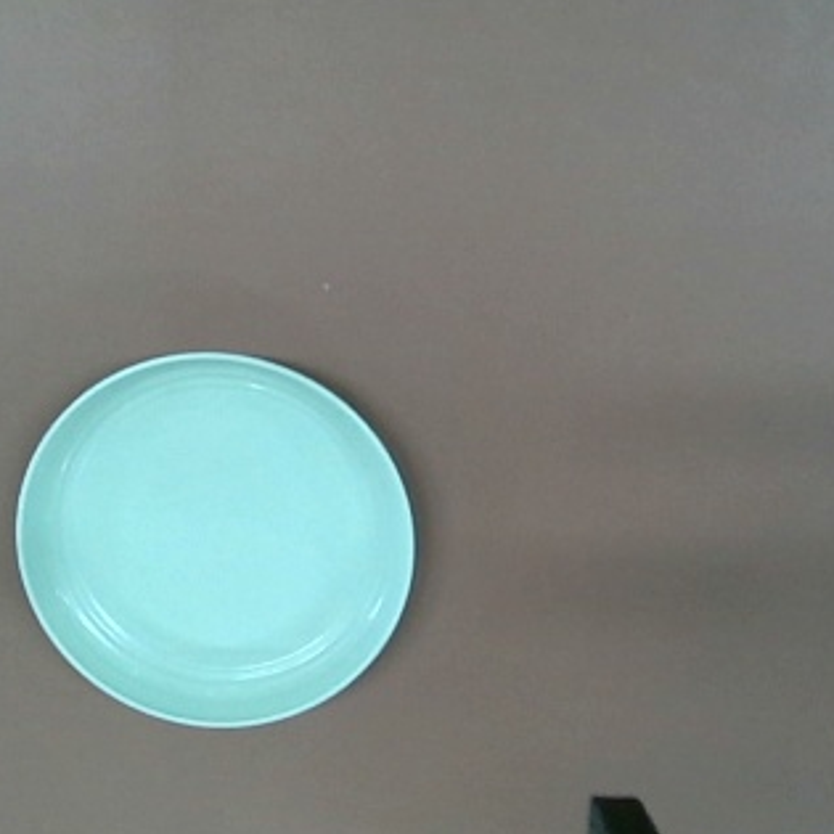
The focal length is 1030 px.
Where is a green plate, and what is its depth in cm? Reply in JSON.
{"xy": [215, 575], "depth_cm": 53.6}
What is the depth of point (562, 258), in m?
0.495
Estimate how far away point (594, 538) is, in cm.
53.1
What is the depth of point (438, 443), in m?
0.520
